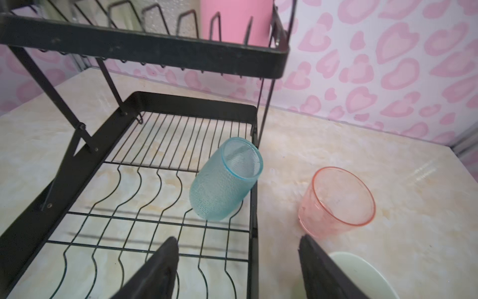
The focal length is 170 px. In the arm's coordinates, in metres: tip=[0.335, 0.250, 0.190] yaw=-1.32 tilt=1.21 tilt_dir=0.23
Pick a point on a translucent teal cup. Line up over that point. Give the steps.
Translucent teal cup: at (228, 176)
Going straight down, the gripper lands at: (229, 285)
Error right in the picture ≈ -0.005 m
Error up in the picture ≈ 0.080 m
Picture right, in the arm's axes = (cos(yaw), sin(yaw)) = (cos(-1.32), sin(-1.32)) = (0.248, -0.969)
Picture up, in the arm's axes = (-sin(yaw), cos(yaw)) = (0.969, 0.248)
Move = error right × picture right + error up × picture up = -0.005 × (0.248, -0.969) + 0.080 × (0.969, 0.248) = (0.076, 0.025) m
New position = tip + move = (0.335, 0.250) + (0.076, 0.025) = (0.411, 0.275) m
Distance to move = √(0.076² + 0.025²) = 0.080 m
Already lined up (within 0.02 m)? 0.080 ≥ 0.02, so no
